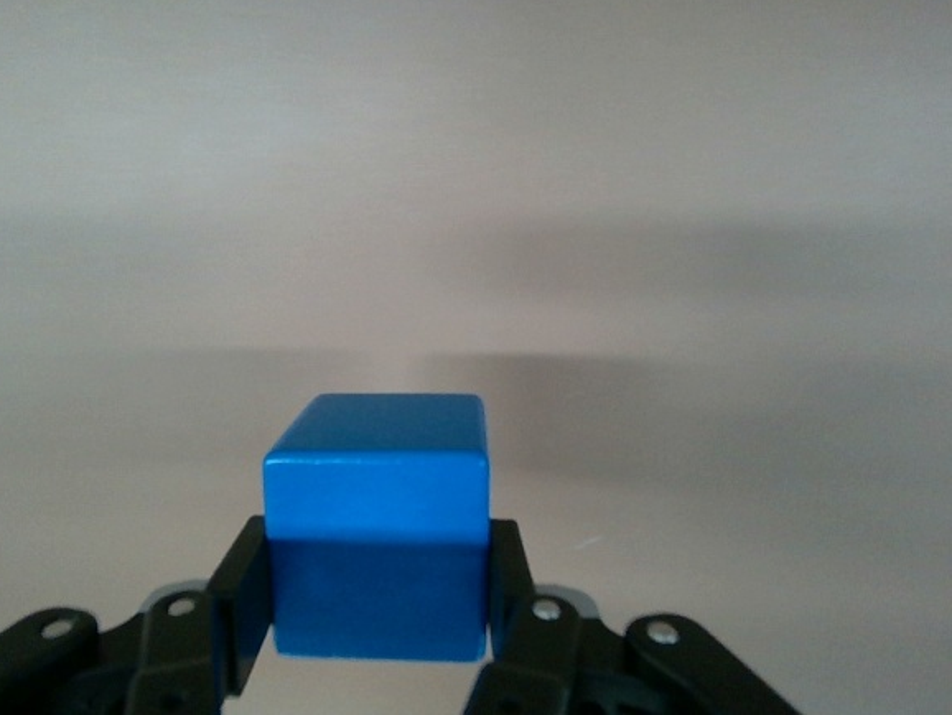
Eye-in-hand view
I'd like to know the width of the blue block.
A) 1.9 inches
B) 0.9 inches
A
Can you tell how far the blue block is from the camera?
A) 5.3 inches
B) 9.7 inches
A
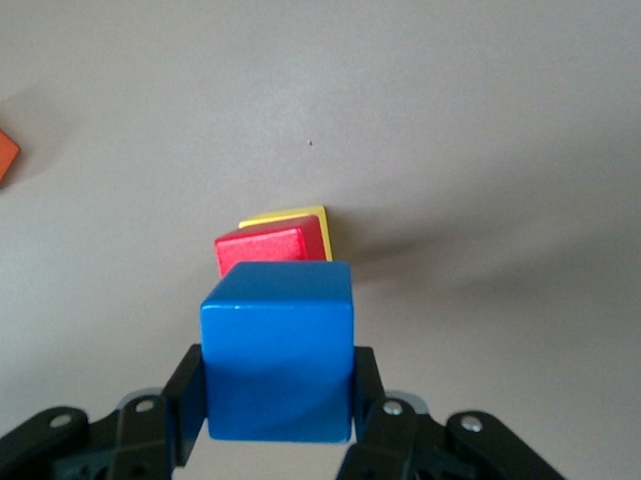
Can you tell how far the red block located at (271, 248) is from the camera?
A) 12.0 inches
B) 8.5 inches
B
